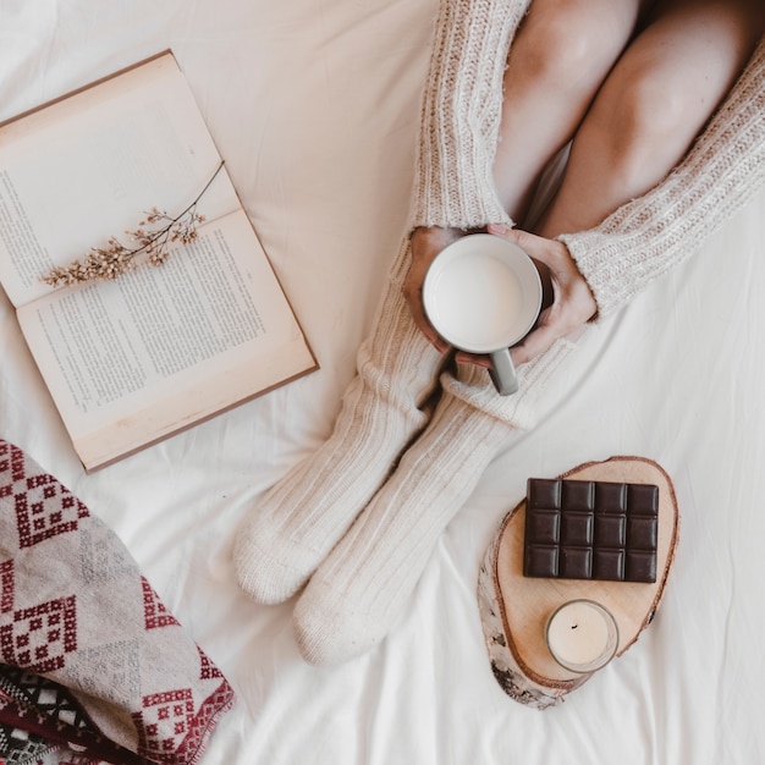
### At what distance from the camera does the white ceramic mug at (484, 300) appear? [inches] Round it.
34

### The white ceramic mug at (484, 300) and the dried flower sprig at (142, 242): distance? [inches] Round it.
12

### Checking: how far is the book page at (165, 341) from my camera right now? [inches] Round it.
40

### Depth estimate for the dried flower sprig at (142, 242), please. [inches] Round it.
40

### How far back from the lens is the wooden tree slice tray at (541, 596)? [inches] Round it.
38

